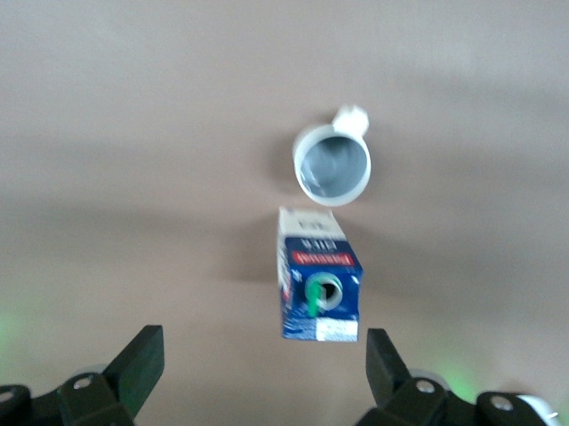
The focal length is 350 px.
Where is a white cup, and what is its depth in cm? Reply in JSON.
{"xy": [331, 154], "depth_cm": 47.3}
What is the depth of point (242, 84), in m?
0.440
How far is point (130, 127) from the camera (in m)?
0.449
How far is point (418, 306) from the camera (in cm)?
55.1
